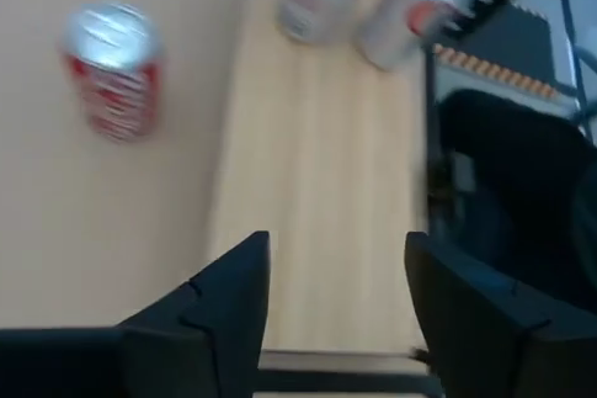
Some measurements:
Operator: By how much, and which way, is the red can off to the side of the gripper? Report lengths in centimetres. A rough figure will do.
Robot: left 14
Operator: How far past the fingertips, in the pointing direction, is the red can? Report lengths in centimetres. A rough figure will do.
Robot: 18
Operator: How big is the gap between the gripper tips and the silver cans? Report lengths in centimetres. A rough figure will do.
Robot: 30
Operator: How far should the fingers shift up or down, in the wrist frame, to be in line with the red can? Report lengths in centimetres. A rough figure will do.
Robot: up 4
